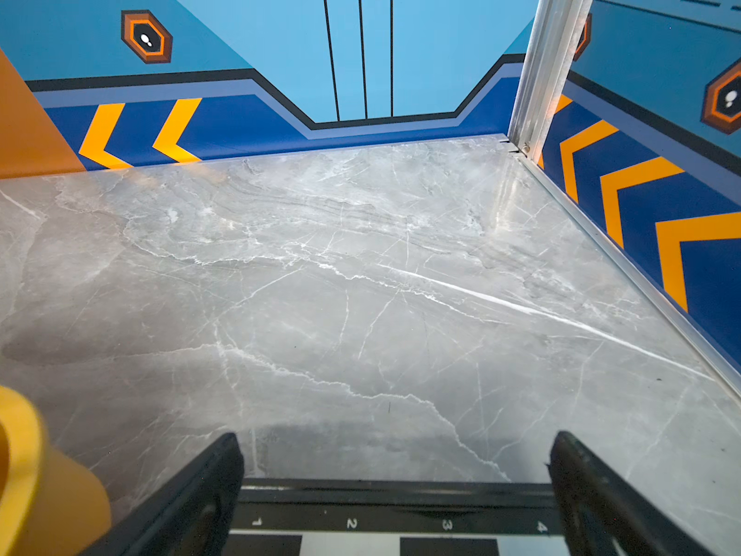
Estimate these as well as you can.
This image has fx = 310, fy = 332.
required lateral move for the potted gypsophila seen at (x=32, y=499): Left.
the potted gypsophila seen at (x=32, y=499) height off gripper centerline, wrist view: Down by 1.0 centimetres.
